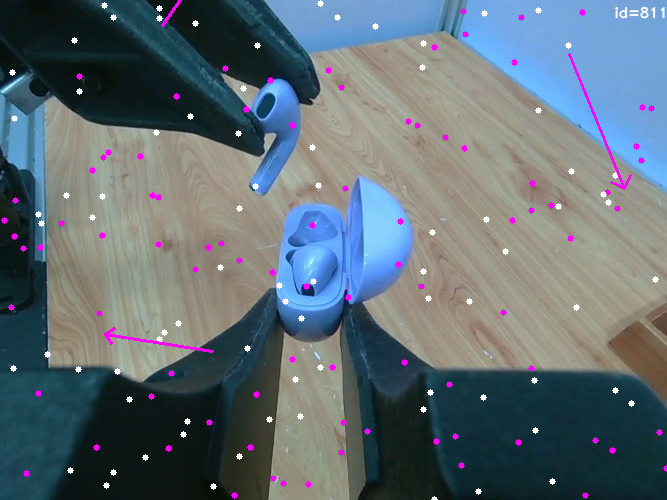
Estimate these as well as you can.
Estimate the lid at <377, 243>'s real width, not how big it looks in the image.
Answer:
2.0 centimeters
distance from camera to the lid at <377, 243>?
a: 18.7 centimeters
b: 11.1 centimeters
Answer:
b
